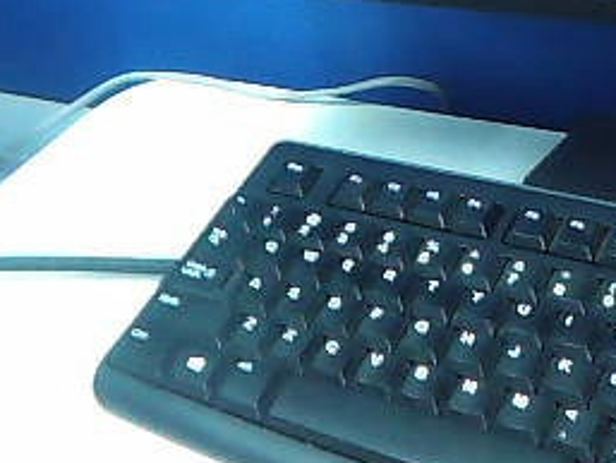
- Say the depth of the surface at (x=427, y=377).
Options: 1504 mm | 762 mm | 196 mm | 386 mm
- 386 mm
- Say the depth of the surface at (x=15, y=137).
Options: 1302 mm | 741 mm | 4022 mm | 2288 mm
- 741 mm
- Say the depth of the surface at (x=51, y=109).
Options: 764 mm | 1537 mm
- 764 mm
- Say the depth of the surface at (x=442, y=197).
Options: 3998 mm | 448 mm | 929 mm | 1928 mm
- 448 mm
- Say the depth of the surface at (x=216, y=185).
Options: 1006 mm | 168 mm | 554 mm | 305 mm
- 554 mm
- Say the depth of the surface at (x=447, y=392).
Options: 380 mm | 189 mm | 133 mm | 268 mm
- 380 mm
